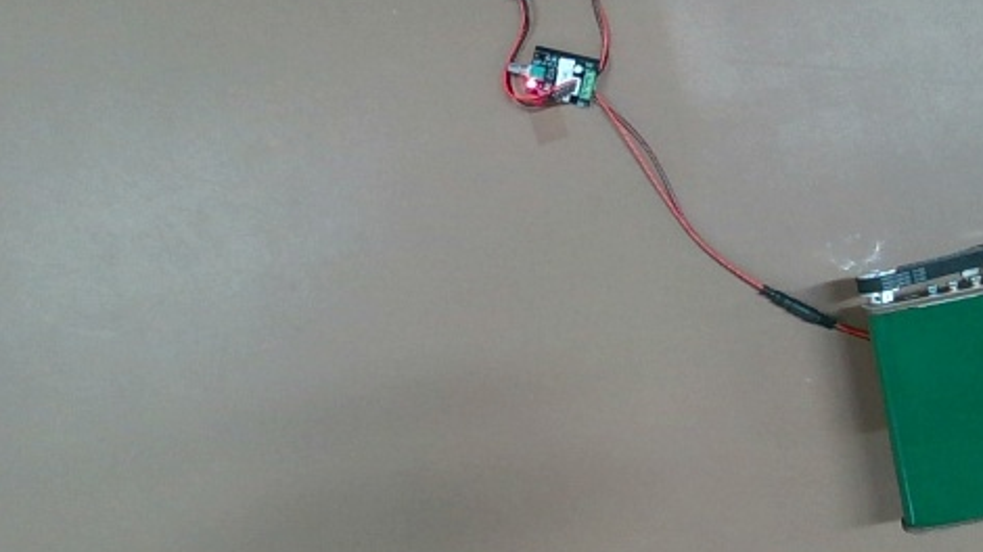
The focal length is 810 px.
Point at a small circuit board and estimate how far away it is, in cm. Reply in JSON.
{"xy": [561, 74], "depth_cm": 58.8}
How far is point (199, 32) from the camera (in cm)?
61.3
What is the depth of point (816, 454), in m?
0.615
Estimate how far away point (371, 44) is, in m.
0.606
